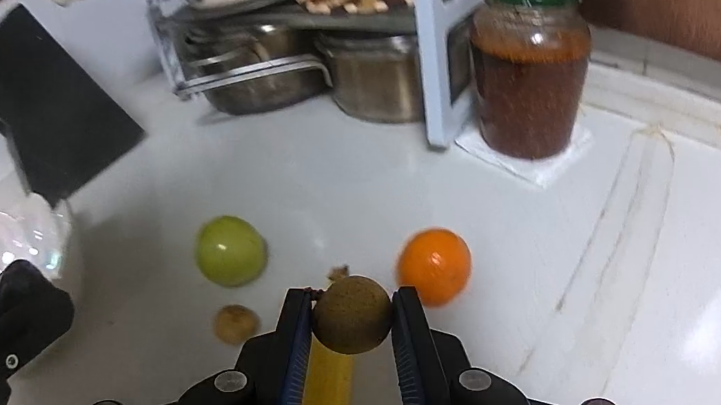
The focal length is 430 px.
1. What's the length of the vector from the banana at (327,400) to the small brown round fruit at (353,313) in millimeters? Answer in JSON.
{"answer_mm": 113}
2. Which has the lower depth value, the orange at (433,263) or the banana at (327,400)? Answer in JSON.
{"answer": "banana"}
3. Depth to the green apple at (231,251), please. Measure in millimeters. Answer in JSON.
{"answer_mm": 269}
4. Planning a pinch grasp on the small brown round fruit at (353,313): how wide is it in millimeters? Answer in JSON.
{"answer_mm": 23}
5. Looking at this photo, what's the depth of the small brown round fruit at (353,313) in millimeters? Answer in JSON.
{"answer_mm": 108}
